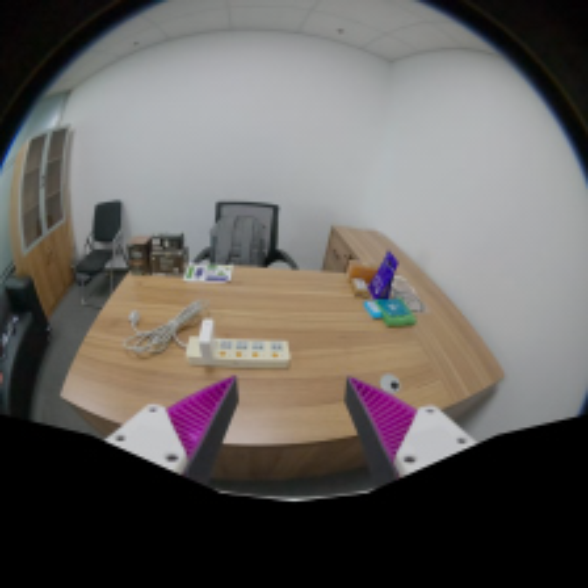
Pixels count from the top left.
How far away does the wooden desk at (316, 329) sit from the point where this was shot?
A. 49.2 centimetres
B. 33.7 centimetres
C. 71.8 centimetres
C. 71.8 centimetres
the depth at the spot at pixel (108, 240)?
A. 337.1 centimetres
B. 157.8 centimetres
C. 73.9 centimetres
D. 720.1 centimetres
B. 157.8 centimetres
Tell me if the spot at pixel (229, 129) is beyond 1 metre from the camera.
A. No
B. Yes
B. Yes
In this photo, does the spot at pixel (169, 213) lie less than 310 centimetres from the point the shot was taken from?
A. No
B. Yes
B. Yes
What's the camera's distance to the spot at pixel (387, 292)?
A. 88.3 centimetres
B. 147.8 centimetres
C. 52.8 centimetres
A. 88.3 centimetres
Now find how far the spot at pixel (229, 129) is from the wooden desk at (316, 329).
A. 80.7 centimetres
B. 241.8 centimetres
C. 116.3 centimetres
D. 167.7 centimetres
D. 167.7 centimetres
